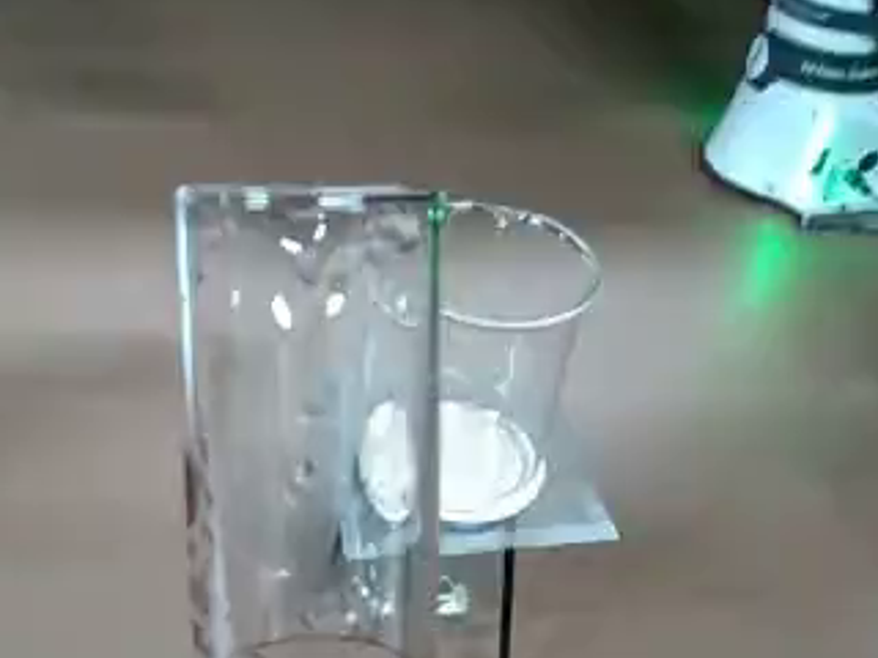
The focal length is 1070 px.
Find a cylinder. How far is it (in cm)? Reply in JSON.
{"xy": [308, 283], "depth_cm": 11.6}
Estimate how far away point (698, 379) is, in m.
0.815
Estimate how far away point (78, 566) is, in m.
0.625
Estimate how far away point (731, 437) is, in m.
0.770
